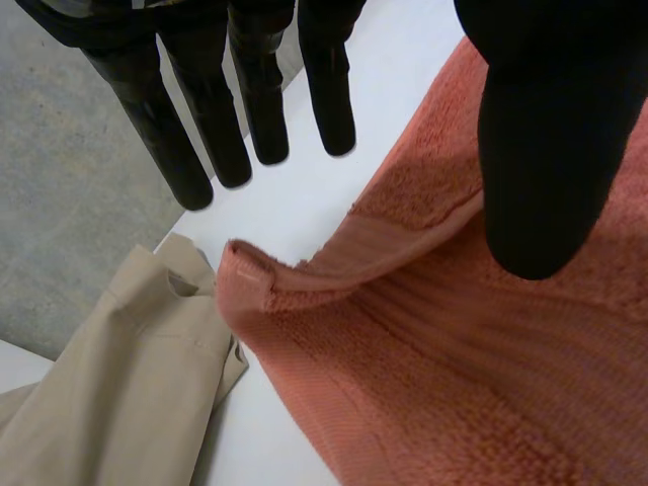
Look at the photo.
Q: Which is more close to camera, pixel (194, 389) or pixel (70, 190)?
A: pixel (194, 389)
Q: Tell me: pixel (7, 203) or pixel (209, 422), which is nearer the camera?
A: pixel (209, 422)
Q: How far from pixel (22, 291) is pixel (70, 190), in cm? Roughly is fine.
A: approx. 16 cm
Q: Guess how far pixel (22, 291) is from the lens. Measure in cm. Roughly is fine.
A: approx. 55 cm
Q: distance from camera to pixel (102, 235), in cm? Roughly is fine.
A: approx. 57 cm
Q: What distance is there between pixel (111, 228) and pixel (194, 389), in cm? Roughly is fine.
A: approx. 46 cm
